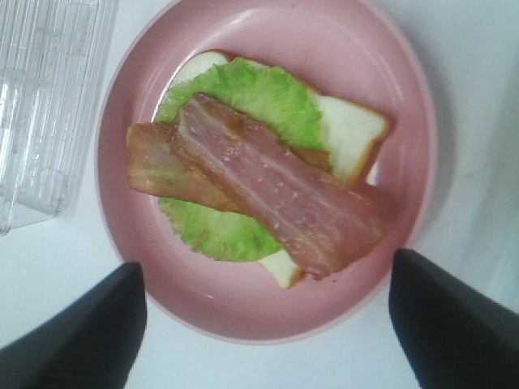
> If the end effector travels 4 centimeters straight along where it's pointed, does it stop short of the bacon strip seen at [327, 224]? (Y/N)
Y
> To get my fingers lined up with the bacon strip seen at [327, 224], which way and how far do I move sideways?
Roughly 3.6 centimeters right.
